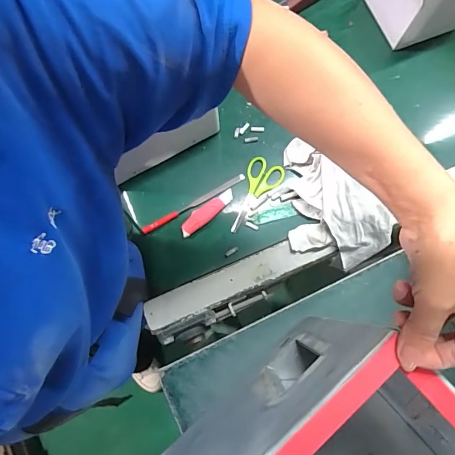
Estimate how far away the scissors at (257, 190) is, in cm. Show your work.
Edge pixels: (285, 170), (230, 230)
Real size parallel to the image plane ≈ 13.0 cm
Apparent size = √((285 − 230)² + (230 − 170)²) = 81 px
Focal length ≈ 370 px
Distance from the camera = focal length × real size ÷ apparent size = 370 × 13.0 ÷ 81 = 59.4 cm
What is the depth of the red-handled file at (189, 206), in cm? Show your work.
Edge pixels: (142, 232), (244, 176)
Real size parallel to the image plane ≈ 18.5 cm
Apparent size = √((244 − 142)² + (232 − 176)²) = 116 px
Distance from the camera = focal length × real size ÷ apparent size = 370 × 18.5 ÷ 116 = 59.0 cm
